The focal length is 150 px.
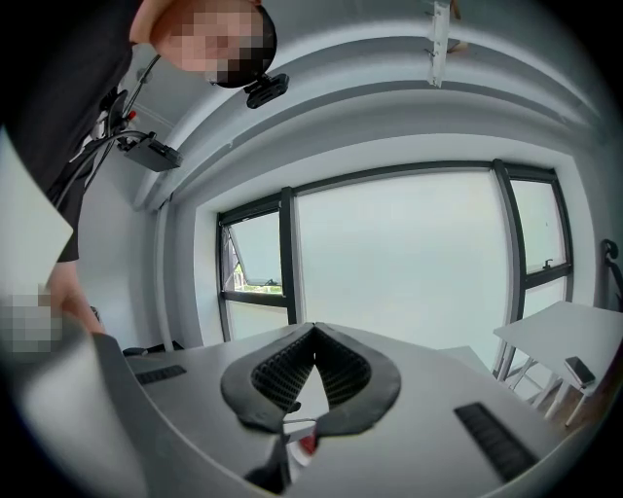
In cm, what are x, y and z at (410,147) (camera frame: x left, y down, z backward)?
(-53.3, -56.8, -63.4)

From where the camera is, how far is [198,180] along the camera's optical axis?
1108 millimetres

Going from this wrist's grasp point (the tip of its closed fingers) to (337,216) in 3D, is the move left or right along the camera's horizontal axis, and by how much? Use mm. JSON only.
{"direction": "right", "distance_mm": 170}

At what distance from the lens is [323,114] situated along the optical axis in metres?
0.67

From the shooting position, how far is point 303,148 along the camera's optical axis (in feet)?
2.50

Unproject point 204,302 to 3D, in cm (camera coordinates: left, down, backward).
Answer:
(104.3, 50.2, -117.2)

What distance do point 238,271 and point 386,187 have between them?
1.64 metres

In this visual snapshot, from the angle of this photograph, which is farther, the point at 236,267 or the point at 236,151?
the point at 236,267

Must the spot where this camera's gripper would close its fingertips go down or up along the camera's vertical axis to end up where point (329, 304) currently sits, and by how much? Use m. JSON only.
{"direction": "down", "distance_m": 0.345}

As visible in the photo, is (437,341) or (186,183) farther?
(186,183)

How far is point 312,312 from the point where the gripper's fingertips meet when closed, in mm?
1043

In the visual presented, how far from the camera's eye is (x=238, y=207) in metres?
1.31

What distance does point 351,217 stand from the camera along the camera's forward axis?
0.98 metres

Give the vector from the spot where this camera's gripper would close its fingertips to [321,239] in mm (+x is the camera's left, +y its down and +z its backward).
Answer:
(-61, -123, -950)

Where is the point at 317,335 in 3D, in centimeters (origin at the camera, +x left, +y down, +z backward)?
(-0.3, 6.5, -10.2)

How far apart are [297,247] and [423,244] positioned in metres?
0.87

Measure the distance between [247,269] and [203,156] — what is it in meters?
1.18

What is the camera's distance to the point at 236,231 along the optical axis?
4.796 feet

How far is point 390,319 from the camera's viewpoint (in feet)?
2.81

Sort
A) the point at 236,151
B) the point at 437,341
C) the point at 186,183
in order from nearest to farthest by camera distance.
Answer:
the point at 437,341 → the point at 236,151 → the point at 186,183

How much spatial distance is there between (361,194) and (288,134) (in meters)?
0.63

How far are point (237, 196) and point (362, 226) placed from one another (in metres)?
1.03

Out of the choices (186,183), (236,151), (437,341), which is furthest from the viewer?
(186,183)

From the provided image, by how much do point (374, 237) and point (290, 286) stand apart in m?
0.67

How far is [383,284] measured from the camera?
89.0cm

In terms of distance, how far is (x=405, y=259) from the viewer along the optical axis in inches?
33.29

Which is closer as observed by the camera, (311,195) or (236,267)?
(311,195)
